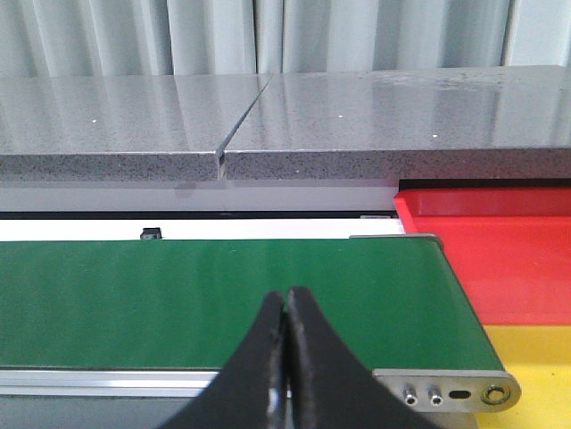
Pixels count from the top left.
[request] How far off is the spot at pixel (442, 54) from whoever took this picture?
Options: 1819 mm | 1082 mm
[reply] 1082 mm
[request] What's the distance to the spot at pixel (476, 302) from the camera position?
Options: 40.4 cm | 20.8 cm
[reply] 40.4 cm
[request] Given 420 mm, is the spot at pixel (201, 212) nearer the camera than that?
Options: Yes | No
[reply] No
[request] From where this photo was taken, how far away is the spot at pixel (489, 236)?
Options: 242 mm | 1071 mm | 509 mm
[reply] 509 mm
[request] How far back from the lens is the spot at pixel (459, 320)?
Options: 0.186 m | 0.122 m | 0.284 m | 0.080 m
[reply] 0.284 m
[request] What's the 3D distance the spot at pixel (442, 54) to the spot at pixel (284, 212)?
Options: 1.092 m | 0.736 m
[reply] 0.736 m
